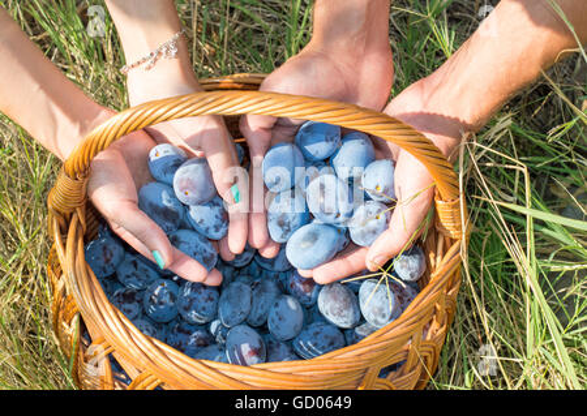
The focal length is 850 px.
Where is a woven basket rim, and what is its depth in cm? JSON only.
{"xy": [127, 325], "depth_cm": 71.0}
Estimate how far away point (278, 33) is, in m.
1.061
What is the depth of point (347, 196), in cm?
79.7
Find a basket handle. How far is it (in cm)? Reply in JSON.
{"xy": [256, 106], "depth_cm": 65.6}
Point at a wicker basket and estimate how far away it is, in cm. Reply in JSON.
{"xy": [290, 376], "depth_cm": 69.0}
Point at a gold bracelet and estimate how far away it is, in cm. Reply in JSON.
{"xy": [157, 54], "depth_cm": 84.8}
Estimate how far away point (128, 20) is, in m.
0.848
